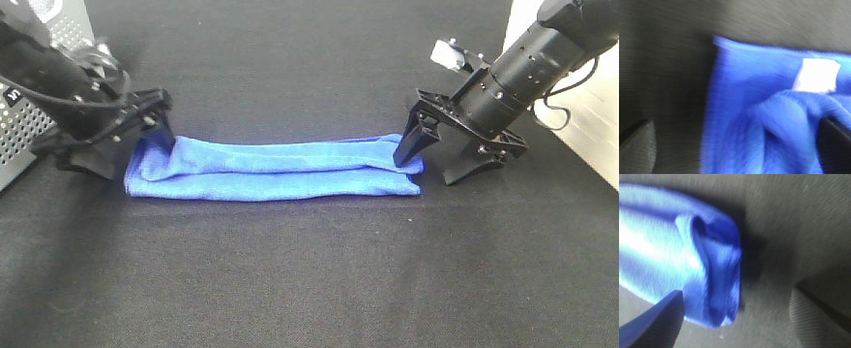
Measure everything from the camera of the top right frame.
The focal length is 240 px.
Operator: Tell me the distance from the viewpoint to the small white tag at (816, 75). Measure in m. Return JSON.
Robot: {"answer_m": 0.153}
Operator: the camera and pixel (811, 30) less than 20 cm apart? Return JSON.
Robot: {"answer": true}
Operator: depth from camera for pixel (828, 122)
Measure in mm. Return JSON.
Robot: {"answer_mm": 112}
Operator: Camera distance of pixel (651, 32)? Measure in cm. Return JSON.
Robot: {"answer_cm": 11.7}
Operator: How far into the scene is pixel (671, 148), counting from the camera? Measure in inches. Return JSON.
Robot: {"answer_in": 5.2}
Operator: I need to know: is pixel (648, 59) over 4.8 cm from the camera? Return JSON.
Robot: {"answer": true}
